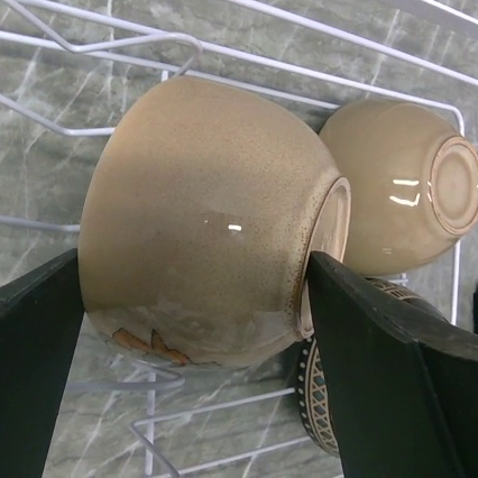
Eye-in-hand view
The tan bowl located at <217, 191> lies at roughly 0.127 m from the camera.
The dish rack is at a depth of 0.223 m.
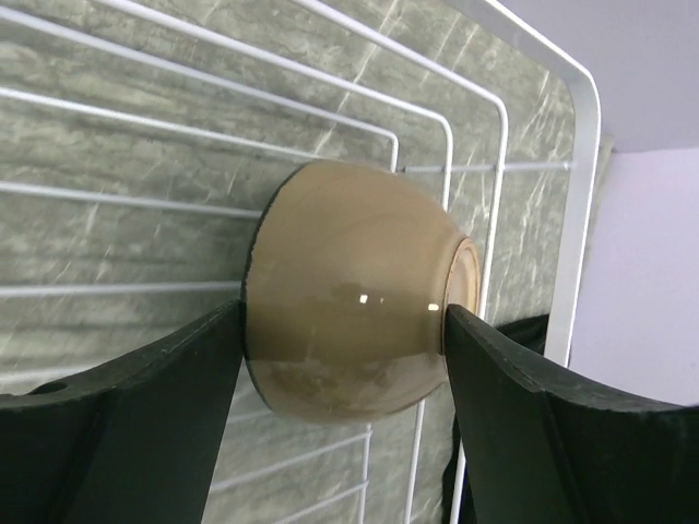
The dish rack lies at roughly 0.178 m from the camera.
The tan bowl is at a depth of 0.135 m.
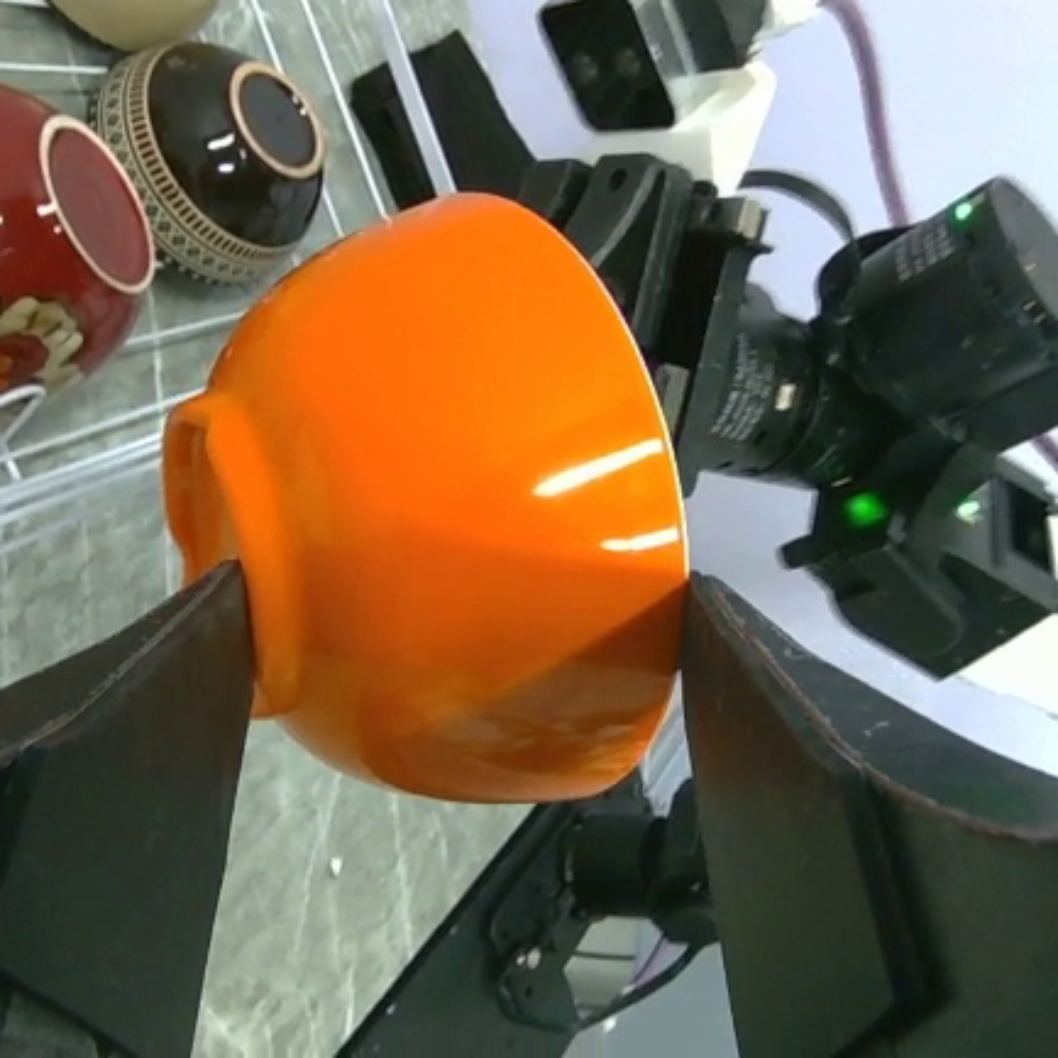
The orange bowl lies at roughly 0.130 m from the camera.
